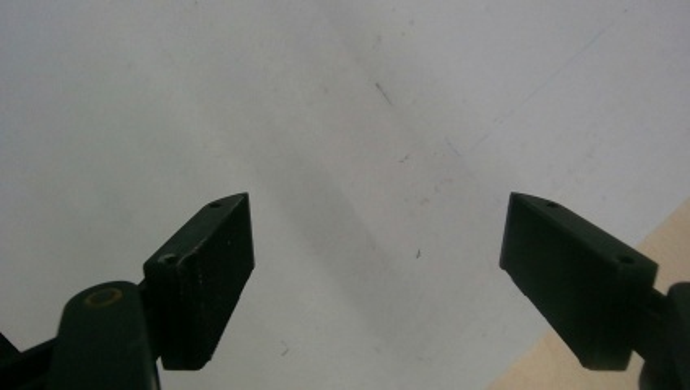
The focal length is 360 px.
- Which lies at a shorter distance from the camera: pixel (209, 121) or pixel (550, 366)?
- pixel (209, 121)
- Pixel (166, 52): more than 0.3 metres from the lens or not?
- nope
- Identify the one closer to the camera: pixel (222, 281) or pixel (373, 343).
- pixel (222, 281)
- what's the real distance pixel (389, 363) to pixel (550, 366)
- roughly 0.106 metres
- Along the viewing direction, how far away is pixel (389, 363)?
- roughly 0.208 metres
- How far is it from pixel (166, 52) over to pixel (373, 343)?
- roughly 0.199 metres
- Report the depth value at pixel (487, 173).
- roughly 0.213 metres
